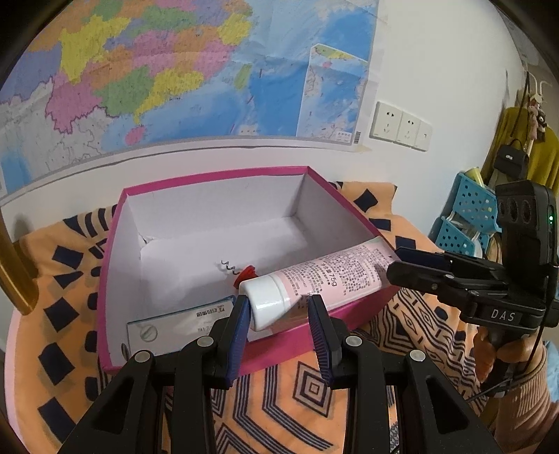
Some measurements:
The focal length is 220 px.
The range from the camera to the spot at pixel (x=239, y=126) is 30.5 cm.
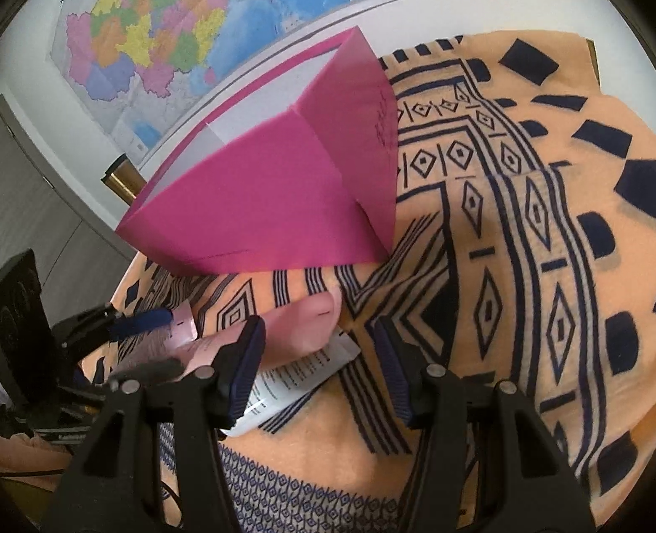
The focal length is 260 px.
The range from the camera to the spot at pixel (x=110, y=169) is 37.8 cm.
